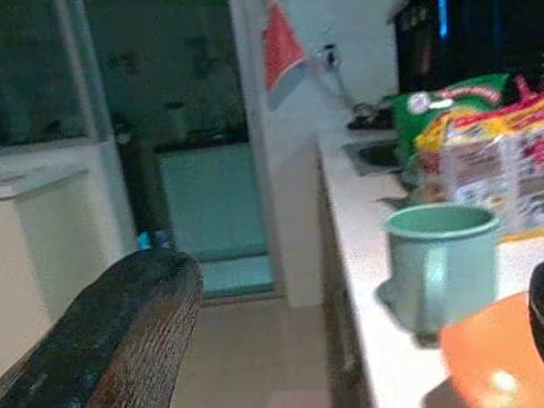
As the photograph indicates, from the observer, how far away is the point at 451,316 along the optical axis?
1.121 ft

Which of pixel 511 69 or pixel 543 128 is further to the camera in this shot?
pixel 511 69

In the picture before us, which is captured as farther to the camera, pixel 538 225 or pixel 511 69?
pixel 511 69

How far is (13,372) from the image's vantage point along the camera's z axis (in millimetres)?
65

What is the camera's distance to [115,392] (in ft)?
0.216

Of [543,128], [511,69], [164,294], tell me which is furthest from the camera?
[511,69]

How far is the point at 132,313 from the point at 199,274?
30mm

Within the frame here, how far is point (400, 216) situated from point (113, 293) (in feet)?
1.110

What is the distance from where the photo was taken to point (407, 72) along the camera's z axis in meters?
0.807

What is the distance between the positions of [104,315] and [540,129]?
0.516 m

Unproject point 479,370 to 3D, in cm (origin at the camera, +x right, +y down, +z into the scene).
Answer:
(9.3, 7.5, 22.1)

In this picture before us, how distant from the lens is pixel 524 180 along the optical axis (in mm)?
499

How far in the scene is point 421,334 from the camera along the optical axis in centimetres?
36.7

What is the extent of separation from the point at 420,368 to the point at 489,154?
10.10 inches

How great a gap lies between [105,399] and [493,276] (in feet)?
1.107

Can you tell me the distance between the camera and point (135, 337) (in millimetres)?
71

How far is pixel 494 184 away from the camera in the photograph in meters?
0.500

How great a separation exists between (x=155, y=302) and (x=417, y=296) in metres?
0.297

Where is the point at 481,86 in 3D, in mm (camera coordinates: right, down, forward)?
(246, -138, 595)

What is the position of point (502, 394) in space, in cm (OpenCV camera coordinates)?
(9.8, 8.2, 21.0)

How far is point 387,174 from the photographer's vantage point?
3.053ft

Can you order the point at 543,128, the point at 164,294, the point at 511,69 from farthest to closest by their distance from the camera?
1. the point at 511,69
2. the point at 543,128
3. the point at 164,294
